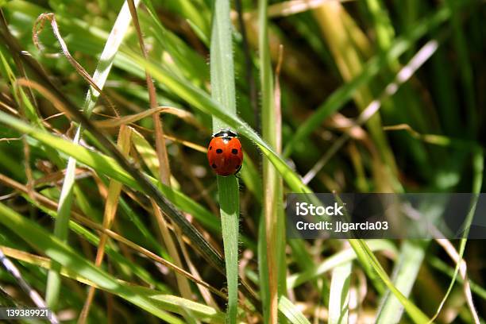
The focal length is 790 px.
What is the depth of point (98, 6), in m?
0.158
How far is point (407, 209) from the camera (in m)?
0.159
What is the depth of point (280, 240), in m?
0.129
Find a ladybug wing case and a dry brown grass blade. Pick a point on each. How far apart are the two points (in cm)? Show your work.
Ladybug wing case: at (225, 156), depth ≈ 12.4 cm
Dry brown grass blade: at (65, 52), depth ≈ 11.7 cm
Gap in the image plane ≈ 2.8 cm
Depth gap = 12.4 − 11.7 = 0.7 cm
Straight-line distance = √(gap in the image plane² + depth gap²) = √(2.8² + 0.7²) = 2.9 cm
